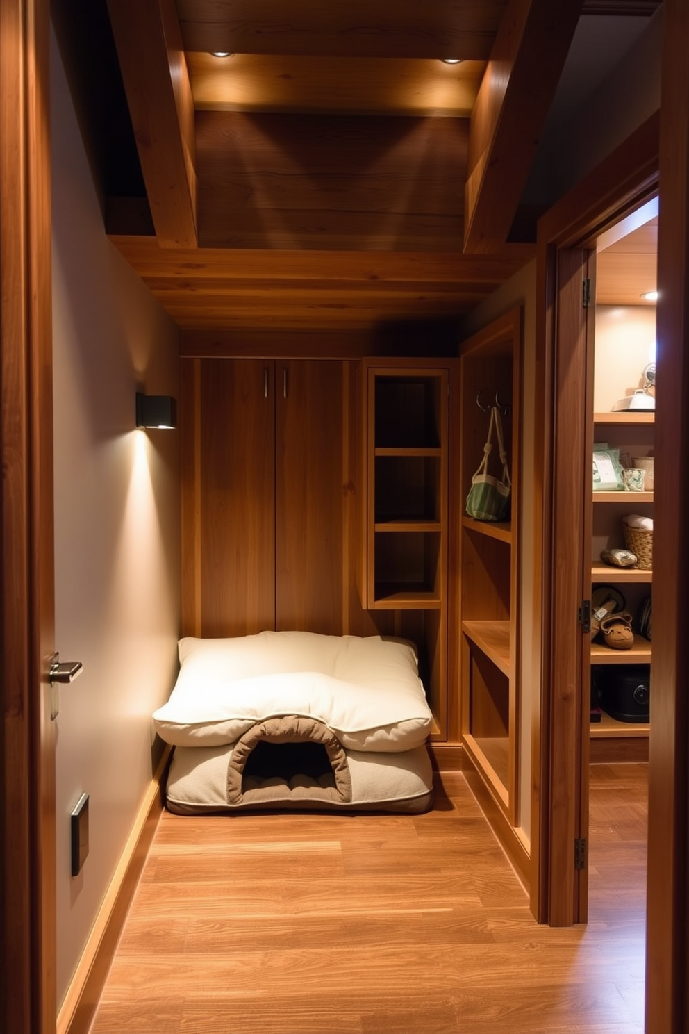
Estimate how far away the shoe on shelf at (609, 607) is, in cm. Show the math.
Opposite edges: (596, 585), (594, 640)
Real size ≈ 28.6 cm
Size in pixels = √((596 - 594)² + (640 - 585)²) = 55 px
Focal length ≈ 710 px
Distance from the camera = focal length · real size / size in pixels = 710 · 28.6 / 55 = 369.2 cm
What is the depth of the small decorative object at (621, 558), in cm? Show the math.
Opposite edges: (600, 557), (637, 559)
Real size ≈ 18.5 cm
Size in pixels = √((637 - 600)² + (559 - 557)²) = 37 px
Distance from the camera = focal length · real size / size in pixels = 710 · 18.5 / 37 = 355.0 cm
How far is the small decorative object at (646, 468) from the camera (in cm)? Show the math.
Opposite edges: (645, 455), (645, 491)
Real size ≈ 18.3 cm
Size in pixels = 491 - 455 = 36 px
Distance from the camera = focal length · real size / size in pixels = 710 · 18.3 / 36 = 360.9 cm
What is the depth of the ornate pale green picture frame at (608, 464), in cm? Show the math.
Opposite edges: (606, 443), (607, 491)
Real size ≈ 23.7 cm
Size in pixels = √((607 - 606)² + (491 - 443)²) = 48 px
Distance from the camera = focal length · real size / size in pixels = 710 · 23.7 / 48 = 350.6 cm
